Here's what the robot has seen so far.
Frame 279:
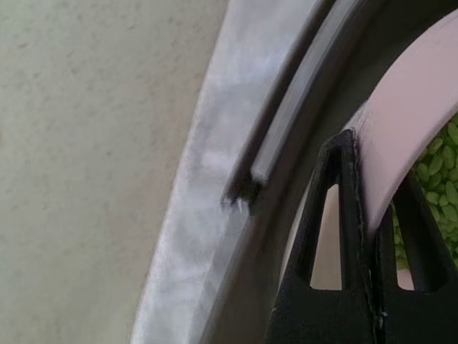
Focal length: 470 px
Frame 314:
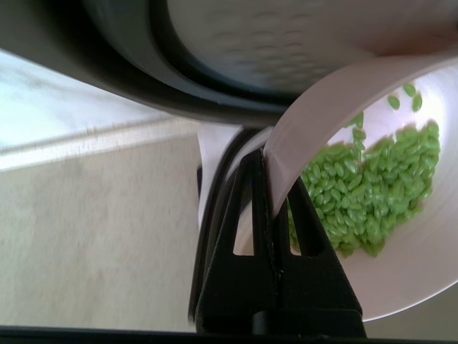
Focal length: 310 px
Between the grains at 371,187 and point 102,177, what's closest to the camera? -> The closer one is the grains at 371,187.
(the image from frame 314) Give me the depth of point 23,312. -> The depth is 42.6 centimeters.
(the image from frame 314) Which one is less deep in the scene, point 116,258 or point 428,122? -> Looks like point 428,122.
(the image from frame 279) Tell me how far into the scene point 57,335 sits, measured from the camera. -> Close to 36.6 centimeters.
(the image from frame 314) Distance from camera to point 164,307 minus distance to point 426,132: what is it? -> It's 23.3 centimeters deeper.
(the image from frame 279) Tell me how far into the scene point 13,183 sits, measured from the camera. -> I'd estimate 34.9 centimeters.
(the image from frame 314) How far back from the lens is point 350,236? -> I'd estimate 17.6 centimeters.
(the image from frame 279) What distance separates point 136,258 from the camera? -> Looks like 35.7 centimeters.
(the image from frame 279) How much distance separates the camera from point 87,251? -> Maybe 35.8 centimeters.
